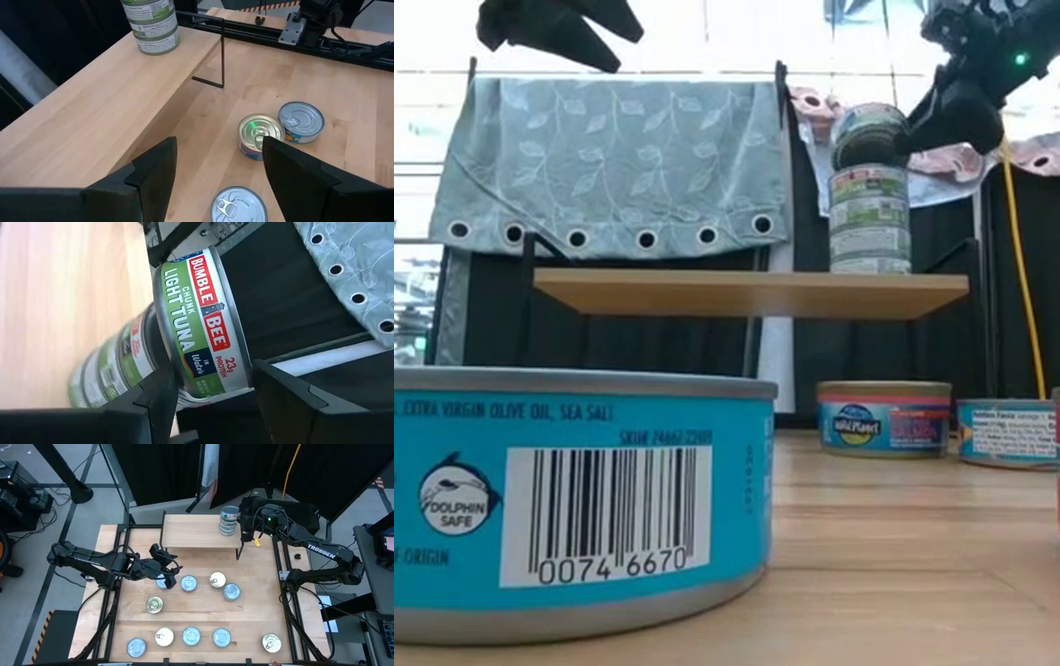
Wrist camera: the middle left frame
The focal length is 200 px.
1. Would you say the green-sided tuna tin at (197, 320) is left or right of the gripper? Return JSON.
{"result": "left"}
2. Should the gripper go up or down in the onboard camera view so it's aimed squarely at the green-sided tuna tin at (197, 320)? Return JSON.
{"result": "up"}
